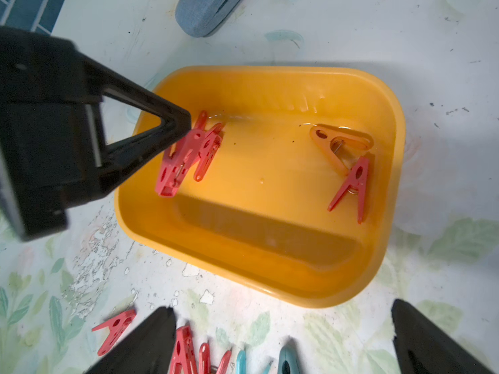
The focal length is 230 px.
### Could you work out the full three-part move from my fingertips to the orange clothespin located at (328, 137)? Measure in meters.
0.050 to the right / 0.026 up / 0.157 forward

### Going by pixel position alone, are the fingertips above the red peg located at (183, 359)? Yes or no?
yes

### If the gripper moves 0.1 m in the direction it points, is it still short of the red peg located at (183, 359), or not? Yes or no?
no

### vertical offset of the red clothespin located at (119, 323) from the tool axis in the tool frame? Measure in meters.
0.165 down

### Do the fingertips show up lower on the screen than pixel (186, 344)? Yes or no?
no

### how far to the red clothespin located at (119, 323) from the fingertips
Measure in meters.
0.269

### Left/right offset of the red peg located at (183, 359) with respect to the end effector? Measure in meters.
0.092 to the left

